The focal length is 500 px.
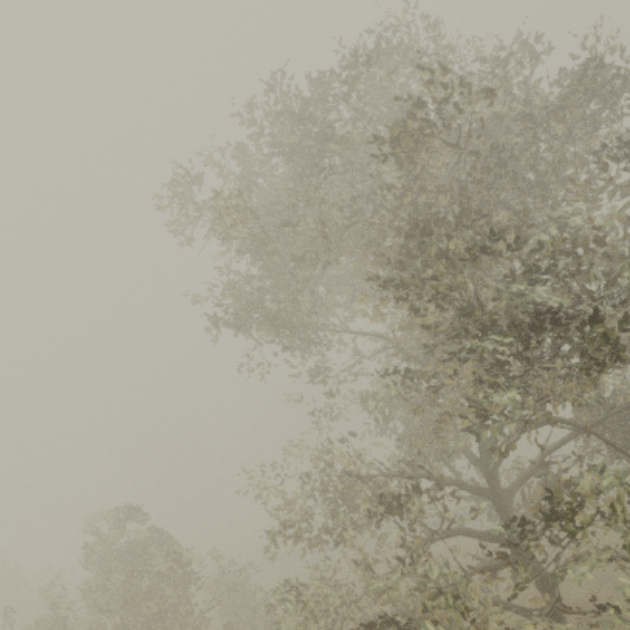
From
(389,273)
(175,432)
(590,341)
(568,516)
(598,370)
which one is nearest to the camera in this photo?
(590,341)

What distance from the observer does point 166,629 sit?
55.1 feet

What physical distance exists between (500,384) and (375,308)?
2661 mm

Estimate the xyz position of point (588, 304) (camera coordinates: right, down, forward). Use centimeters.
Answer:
(399, -19, 716)

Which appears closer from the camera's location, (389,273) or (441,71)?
(441,71)

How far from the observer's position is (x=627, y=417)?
500 inches

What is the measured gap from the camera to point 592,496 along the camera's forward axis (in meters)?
7.41

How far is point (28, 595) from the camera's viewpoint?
30455 mm

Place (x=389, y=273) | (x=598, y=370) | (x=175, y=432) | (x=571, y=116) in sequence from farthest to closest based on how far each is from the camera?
(x=175, y=432) > (x=389, y=273) > (x=571, y=116) > (x=598, y=370)

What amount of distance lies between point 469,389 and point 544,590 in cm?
751

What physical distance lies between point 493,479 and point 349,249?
666cm

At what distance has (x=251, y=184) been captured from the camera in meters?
12.5

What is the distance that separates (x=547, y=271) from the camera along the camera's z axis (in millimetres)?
6814

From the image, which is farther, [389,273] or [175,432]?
[175,432]

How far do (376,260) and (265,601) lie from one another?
19.1 meters

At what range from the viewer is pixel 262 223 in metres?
10.7

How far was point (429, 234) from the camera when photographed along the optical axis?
7696mm

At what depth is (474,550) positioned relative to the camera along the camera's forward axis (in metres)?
25.4

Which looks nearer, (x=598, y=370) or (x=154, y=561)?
(x=598, y=370)

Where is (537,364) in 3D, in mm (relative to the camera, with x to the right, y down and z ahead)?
(3792, 805, 8410)

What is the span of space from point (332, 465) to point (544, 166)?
8893mm
